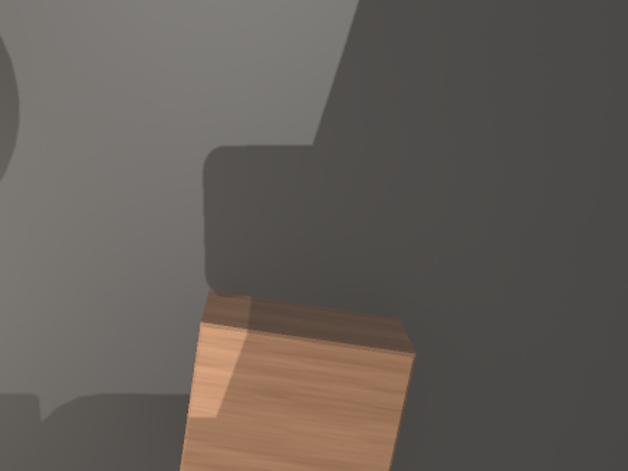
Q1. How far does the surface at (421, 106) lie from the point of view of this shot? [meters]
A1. 0.156 m.

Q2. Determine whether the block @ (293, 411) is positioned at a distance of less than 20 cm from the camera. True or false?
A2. True.

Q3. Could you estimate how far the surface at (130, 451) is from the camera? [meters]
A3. 0.172 m.

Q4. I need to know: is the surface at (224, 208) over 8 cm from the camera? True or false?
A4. True.

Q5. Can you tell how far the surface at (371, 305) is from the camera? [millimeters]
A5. 166 mm.

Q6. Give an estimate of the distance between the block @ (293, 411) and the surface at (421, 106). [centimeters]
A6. 6.7 cm.

